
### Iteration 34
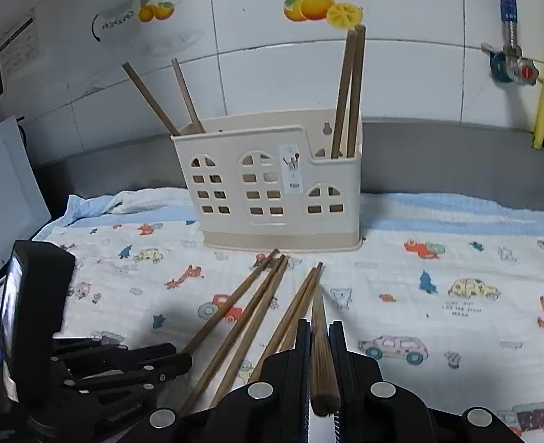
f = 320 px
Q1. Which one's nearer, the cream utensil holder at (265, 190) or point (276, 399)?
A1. point (276, 399)

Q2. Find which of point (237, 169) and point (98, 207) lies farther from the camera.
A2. point (98, 207)


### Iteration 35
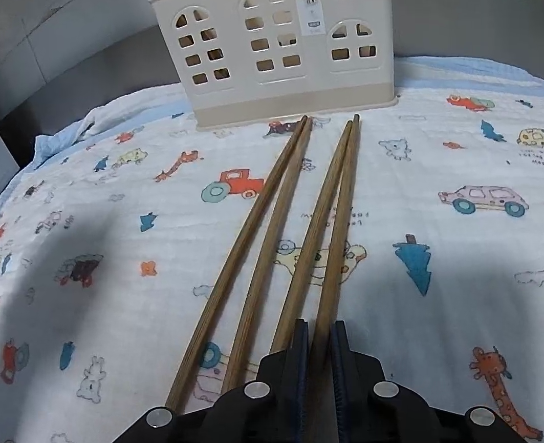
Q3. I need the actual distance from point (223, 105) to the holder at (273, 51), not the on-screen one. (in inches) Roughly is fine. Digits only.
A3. 3

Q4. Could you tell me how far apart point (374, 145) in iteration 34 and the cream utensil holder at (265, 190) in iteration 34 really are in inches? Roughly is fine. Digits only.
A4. 7

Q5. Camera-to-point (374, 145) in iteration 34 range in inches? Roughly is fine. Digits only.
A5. 15

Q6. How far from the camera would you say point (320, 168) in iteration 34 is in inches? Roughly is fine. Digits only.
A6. 12

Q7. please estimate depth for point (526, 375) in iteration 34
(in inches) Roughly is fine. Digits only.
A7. 6

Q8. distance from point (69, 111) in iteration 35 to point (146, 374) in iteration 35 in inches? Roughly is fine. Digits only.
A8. 19

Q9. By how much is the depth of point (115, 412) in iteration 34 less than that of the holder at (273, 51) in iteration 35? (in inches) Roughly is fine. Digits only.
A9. 4

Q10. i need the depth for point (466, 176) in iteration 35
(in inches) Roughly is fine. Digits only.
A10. 7

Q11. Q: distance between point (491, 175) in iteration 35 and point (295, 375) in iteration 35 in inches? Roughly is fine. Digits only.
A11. 7

